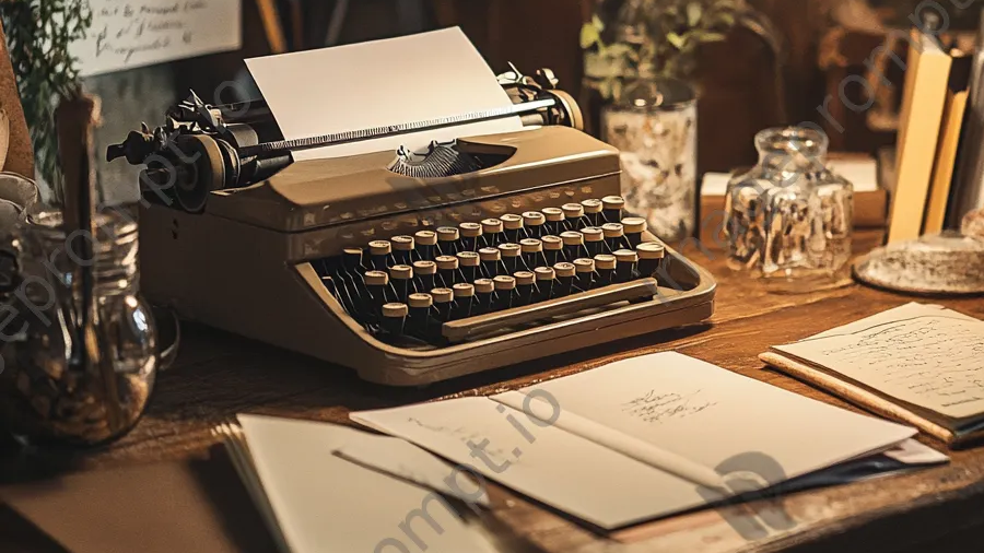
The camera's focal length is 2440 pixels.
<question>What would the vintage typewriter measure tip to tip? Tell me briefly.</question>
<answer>The estimated length of the vintage typewriter is 0.37 meters.</answer>
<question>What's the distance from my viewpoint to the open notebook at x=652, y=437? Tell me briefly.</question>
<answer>Measured from the camera, the open notebook at x=652, y=437 is 1.44 meters away.</answer>
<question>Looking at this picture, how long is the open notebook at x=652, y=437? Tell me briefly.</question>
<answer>The longest side of the open notebook at x=652, y=437 is approximately 0.36 meters.</answer>
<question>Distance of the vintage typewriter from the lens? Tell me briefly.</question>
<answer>From the lens, the vintage typewriter is about 1.56 meters away.</answer>
